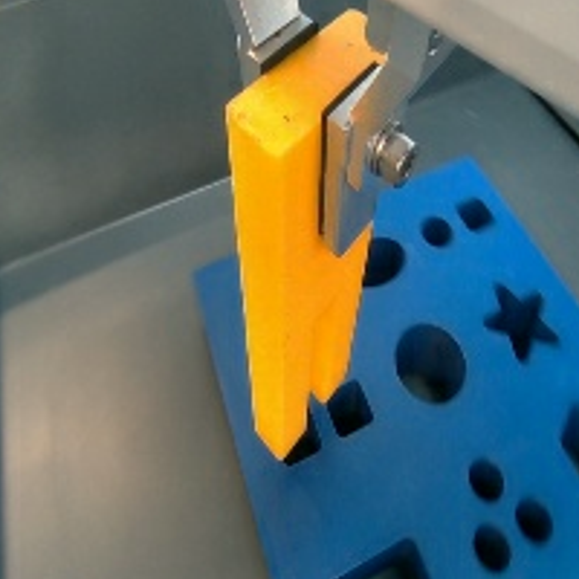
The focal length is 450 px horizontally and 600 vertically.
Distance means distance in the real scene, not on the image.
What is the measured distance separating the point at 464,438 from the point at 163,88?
0.981 ft

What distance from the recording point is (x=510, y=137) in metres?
0.44

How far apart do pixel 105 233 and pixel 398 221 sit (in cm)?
25.2

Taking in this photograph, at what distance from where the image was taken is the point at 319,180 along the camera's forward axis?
0.14m

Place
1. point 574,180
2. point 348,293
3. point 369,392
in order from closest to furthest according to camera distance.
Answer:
point 348,293
point 369,392
point 574,180

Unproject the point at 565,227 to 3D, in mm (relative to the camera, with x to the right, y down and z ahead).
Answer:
(239, -40, 387)

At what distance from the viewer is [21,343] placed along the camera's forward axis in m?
0.35

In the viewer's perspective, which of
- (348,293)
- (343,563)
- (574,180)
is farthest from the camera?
(574,180)

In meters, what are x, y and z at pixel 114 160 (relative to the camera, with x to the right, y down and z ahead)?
(-0.148, -0.082, 0.380)

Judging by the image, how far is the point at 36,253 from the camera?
1.275ft

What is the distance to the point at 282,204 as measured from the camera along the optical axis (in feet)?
0.42

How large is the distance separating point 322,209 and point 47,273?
318 mm

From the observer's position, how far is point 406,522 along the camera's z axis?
0.23 meters

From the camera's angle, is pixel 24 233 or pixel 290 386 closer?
pixel 290 386

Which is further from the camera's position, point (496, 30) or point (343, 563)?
point (343, 563)

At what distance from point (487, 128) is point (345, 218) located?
372 millimetres

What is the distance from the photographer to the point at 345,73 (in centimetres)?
12.8

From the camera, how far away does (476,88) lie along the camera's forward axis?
47.8 centimetres

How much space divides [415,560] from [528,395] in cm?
10.0

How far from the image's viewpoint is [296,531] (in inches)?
9.19

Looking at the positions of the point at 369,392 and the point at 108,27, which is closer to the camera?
the point at 369,392

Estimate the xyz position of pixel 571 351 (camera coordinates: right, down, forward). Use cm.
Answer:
(17.4, 2.9, 27.6)

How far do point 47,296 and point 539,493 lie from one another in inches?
14.29
